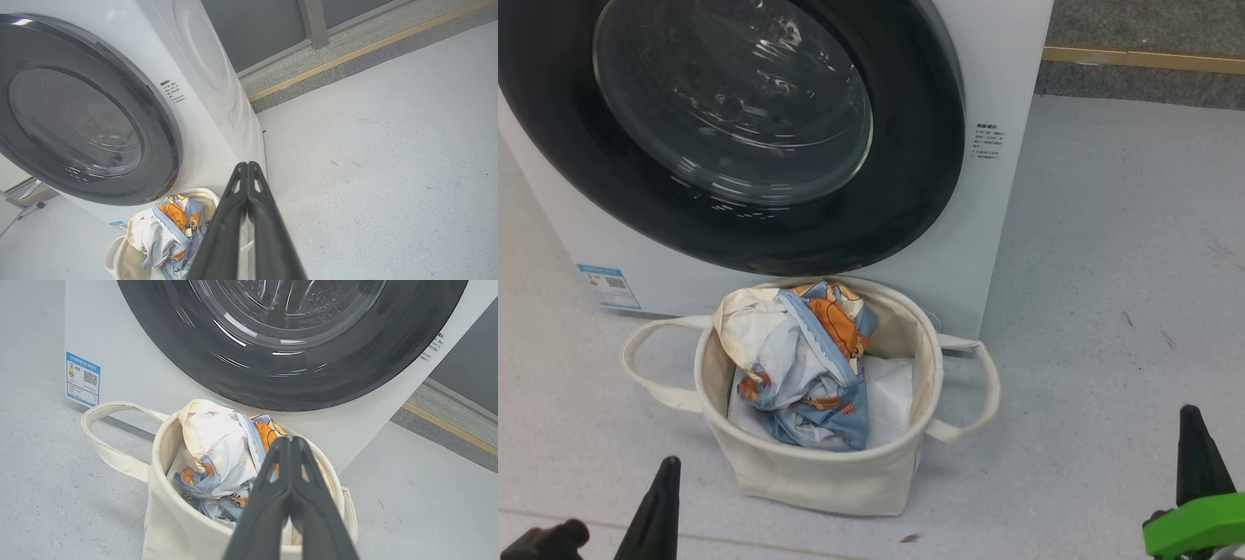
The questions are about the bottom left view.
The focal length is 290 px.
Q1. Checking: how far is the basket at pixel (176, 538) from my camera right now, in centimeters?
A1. 43.5

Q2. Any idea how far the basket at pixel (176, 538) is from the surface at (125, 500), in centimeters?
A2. 20.4

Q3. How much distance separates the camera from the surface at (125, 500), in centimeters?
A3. 59.3

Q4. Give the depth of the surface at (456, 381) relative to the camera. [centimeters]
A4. 132.9

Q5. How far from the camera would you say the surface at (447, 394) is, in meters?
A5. 1.316

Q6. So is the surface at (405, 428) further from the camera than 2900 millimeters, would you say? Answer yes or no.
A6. no

